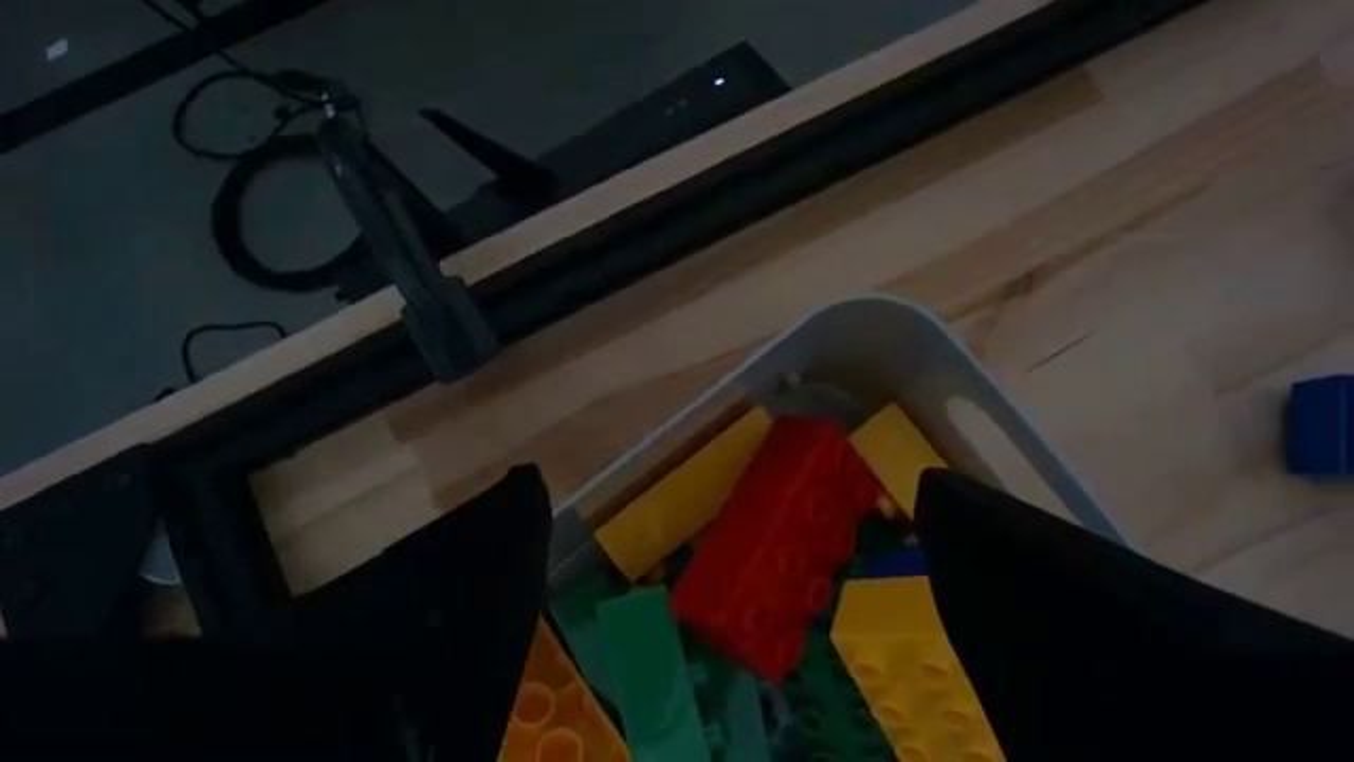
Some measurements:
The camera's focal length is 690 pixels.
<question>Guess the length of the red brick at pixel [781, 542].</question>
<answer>65 mm</answer>
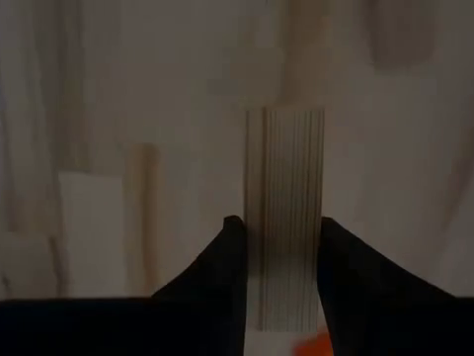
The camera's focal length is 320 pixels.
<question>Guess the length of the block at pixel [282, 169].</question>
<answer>69 mm</answer>
